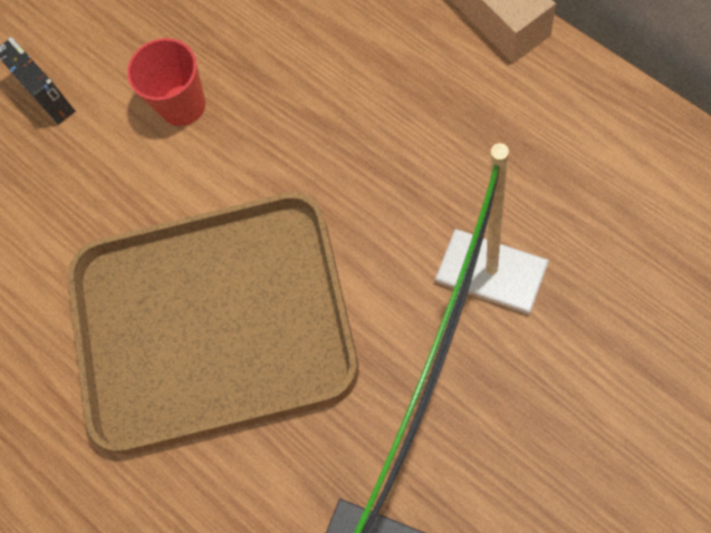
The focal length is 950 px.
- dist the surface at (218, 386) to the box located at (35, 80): 0.408 m.
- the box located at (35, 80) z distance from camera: 1.096 m.
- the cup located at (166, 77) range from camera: 1.132 m.
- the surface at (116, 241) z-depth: 1.067 m.
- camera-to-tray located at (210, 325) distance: 1.047 m.
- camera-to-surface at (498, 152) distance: 0.753 m.
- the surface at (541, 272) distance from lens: 1.012 m.
